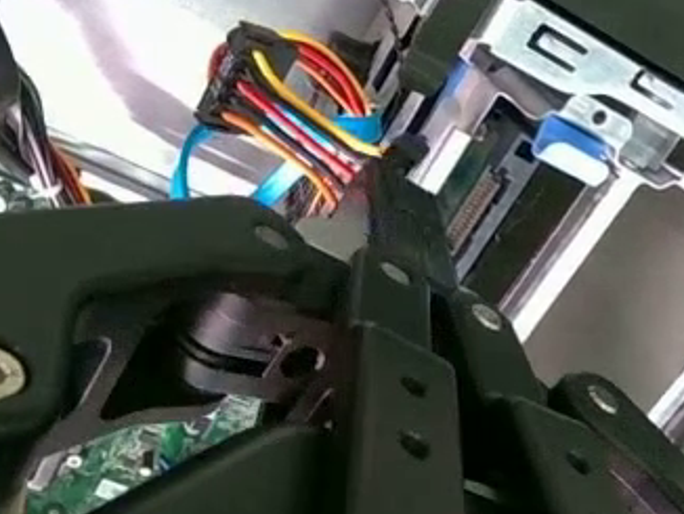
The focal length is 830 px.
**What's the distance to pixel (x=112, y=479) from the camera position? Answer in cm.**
Pixel (x=112, y=479) sits about 38.8 cm away.

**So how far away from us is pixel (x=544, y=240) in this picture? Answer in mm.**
Estimated at 200 mm.

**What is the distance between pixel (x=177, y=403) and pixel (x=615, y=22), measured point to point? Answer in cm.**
Straight line: 10.9 cm.

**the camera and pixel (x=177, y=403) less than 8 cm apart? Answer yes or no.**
no

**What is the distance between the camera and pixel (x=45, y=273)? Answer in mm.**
84 mm or so.

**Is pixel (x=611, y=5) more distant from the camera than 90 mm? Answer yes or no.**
yes

